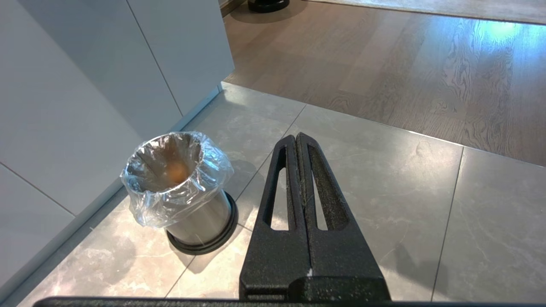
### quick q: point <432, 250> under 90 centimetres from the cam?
yep

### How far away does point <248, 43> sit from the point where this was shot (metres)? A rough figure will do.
1.53 metres

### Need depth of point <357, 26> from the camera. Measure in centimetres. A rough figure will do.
150 centimetres

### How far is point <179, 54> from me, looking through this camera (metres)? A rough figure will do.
0.93 metres

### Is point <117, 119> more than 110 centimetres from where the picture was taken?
nope

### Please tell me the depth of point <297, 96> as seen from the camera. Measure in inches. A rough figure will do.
47 inches

